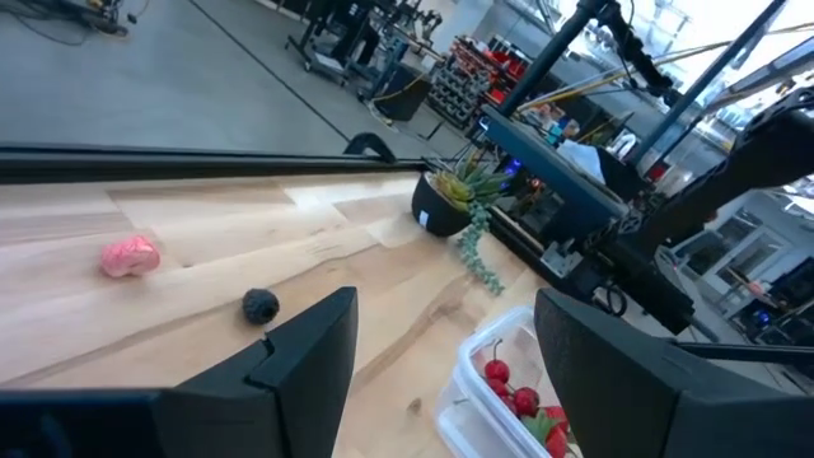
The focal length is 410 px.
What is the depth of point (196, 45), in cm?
268.7
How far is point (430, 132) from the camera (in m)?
3.85
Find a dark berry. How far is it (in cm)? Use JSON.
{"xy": [261, 305], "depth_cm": 27.8}
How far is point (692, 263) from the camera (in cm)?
390.3
